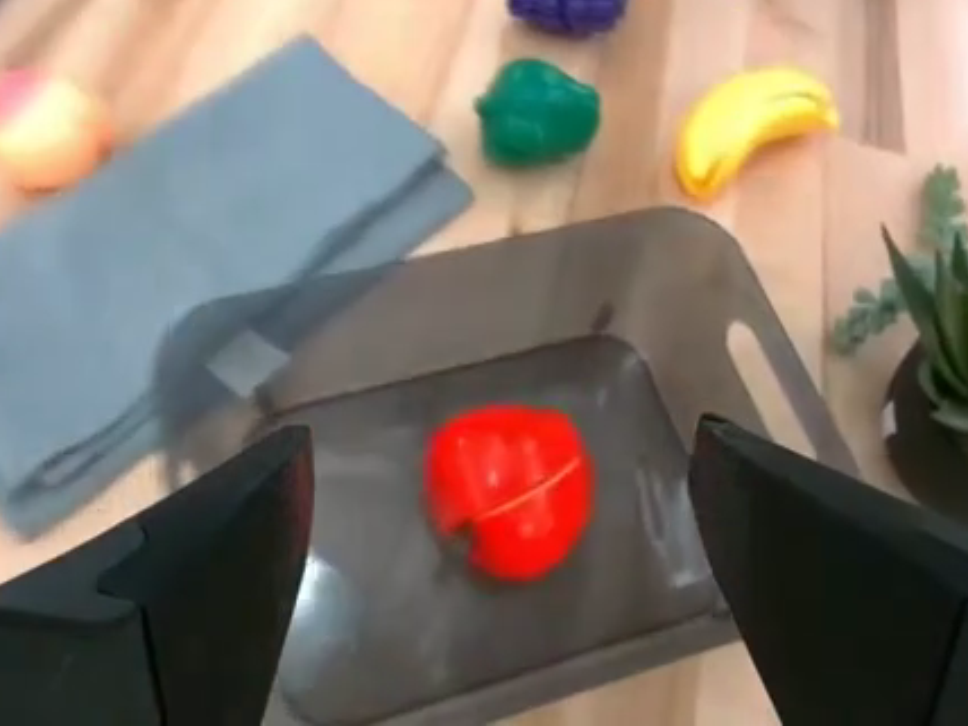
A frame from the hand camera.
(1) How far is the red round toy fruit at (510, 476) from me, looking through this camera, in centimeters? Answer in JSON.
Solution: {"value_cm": 23.6}
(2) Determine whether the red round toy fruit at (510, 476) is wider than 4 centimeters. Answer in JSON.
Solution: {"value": true}
